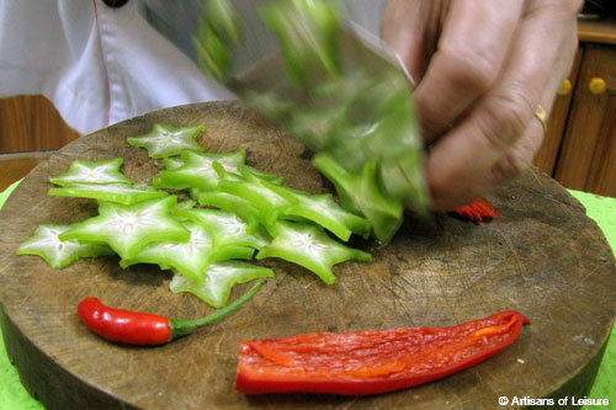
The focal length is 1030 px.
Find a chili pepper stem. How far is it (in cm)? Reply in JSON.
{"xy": [213, 317], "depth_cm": 40.3}
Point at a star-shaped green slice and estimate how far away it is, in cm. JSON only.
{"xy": [131, 225], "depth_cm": 44.1}
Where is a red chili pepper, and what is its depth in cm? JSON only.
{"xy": [371, 357], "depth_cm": 38.4}
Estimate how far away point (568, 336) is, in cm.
40.5
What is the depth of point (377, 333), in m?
0.400
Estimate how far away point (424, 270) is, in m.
0.447
